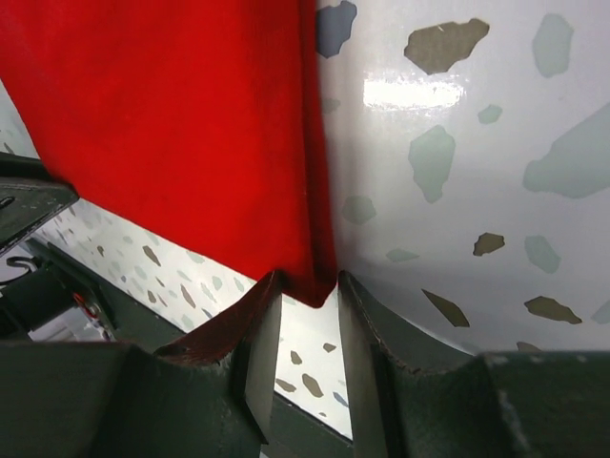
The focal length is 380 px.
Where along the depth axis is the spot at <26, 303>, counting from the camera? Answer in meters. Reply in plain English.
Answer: From the lens, the spot at <26, 303> is about 0.419 m away.
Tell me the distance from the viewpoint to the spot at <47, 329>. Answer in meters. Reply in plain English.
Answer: The camera is separated from the spot at <47, 329> by 0.721 m.
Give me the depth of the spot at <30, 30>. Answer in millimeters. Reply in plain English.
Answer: In this image, the depth of the spot at <30, 30> is roughly 178 mm.
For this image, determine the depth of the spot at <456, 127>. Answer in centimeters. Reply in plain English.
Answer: The z-distance from the camera to the spot at <456, 127> is 9.3 cm.
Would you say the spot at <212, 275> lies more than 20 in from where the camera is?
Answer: no
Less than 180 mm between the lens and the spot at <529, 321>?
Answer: yes
